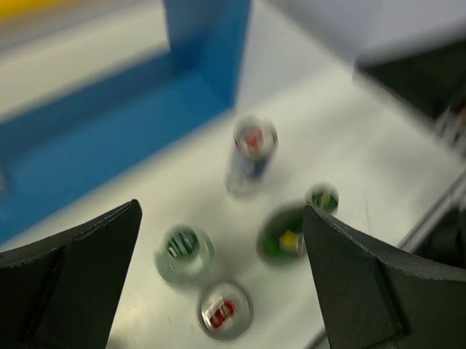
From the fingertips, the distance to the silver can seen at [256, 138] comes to 196 mm.
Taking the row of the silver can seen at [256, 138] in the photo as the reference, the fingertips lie below it.
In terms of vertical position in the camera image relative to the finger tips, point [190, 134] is further up.
